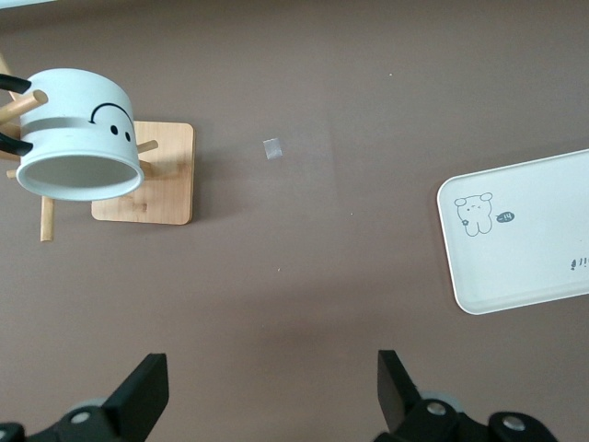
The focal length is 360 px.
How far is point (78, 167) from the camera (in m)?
0.33
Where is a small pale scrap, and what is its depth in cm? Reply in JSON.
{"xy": [271, 145], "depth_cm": 56.2}
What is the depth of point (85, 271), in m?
0.58
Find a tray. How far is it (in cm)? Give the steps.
Pixel: (513, 220)
Edges: (510, 166), (536, 302)
Size in the image = sqrt((536 - 510)**2 + (302 - 166)**2) = 138 px
True size ~ 21.6 cm
Distance = focal length * true size / size in the image = 360 * 21.6 / 138 = 56.3 cm
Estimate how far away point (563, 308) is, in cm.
55.4
